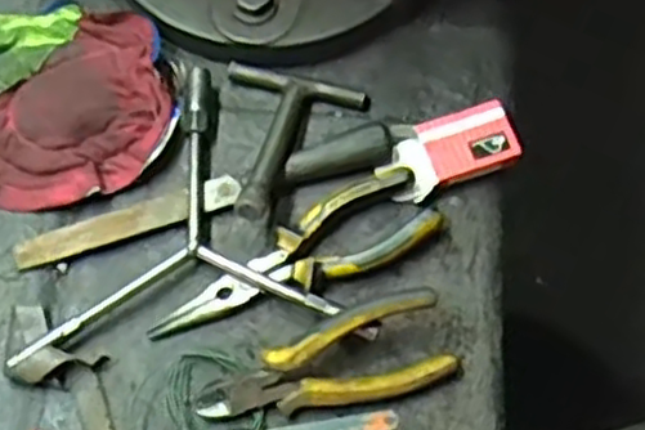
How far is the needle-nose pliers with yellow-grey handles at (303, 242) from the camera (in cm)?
57.2
